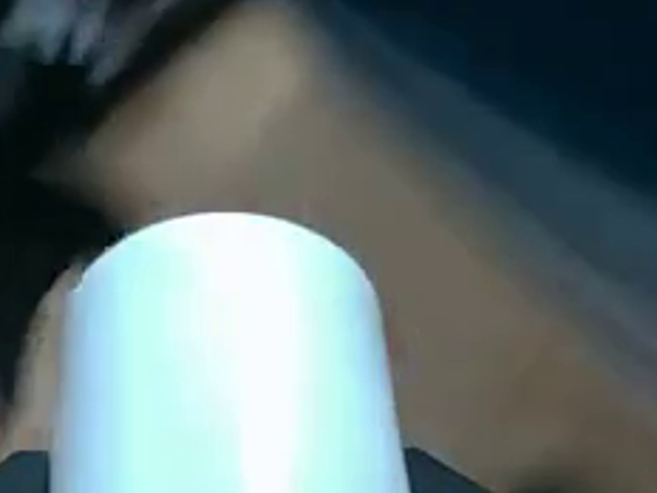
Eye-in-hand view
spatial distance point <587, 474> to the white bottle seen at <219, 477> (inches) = 13
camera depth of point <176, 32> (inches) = 22
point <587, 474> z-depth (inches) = 16
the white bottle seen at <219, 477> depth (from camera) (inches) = 3
